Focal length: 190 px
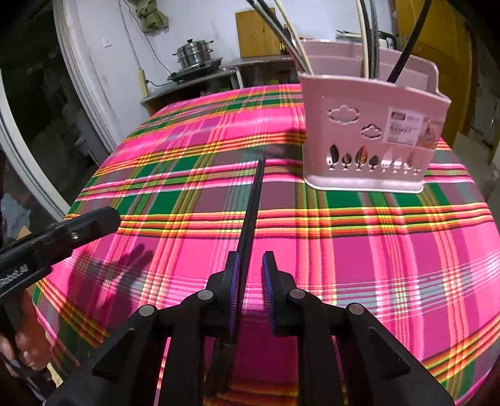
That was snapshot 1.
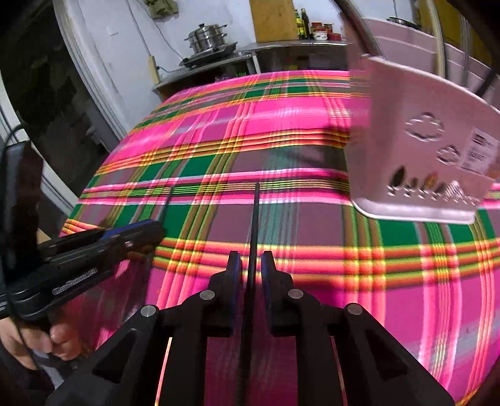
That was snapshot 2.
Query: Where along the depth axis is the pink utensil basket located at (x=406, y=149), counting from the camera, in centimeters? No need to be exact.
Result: 8
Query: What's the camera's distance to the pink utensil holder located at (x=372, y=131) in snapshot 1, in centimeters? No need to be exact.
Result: 13
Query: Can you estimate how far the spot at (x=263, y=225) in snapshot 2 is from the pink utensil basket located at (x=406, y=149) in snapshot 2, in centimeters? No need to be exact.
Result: 11
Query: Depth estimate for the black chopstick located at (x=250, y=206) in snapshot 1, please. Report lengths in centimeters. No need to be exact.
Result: 19
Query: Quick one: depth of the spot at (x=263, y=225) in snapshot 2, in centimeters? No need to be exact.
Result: 15
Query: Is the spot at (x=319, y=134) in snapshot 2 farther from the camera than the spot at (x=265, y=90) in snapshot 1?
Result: no
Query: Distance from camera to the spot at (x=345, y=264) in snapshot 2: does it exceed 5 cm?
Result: yes
